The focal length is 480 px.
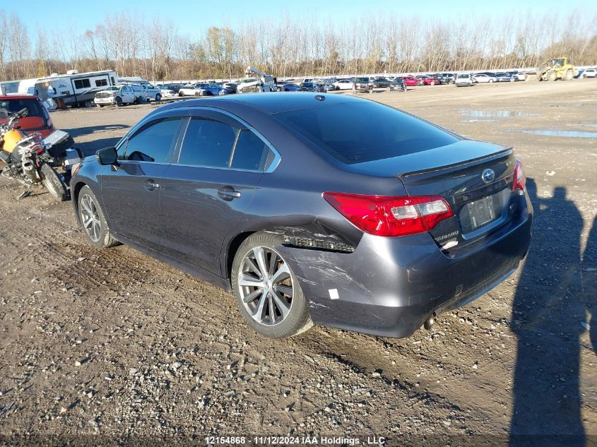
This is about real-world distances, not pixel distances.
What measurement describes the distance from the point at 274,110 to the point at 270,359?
177cm

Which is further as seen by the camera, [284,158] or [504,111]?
[504,111]

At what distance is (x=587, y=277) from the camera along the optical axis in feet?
13.2

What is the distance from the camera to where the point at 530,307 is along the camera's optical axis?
142 inches

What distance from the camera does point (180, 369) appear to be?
309cm

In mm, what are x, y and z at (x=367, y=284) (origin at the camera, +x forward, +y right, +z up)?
(2689, 385, -345)

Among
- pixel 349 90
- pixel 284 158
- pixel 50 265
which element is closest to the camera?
pixel 284 158

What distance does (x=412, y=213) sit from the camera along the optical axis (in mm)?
2607

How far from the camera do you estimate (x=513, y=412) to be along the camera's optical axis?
254cm

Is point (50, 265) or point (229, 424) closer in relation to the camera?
point (229, 424)

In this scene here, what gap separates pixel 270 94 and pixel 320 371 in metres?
2.41

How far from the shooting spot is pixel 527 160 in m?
9.20

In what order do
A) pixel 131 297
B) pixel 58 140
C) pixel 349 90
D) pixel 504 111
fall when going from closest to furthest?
pixel 131 297, pixel 58 140, pixel 504 111, pixel 349 90

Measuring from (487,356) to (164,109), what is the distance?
3317 mm

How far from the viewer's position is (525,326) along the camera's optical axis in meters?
3.36

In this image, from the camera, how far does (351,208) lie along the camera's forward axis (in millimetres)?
2678

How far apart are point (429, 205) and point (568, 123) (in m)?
15.6

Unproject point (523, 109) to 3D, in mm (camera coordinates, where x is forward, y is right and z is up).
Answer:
(21766, 10211, 5202)

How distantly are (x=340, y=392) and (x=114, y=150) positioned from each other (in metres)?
3.17

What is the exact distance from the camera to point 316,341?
336 centimetres

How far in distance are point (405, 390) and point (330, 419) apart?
0.50 m

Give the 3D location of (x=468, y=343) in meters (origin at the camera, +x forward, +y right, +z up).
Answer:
(3.22, 1.15, -0.81)
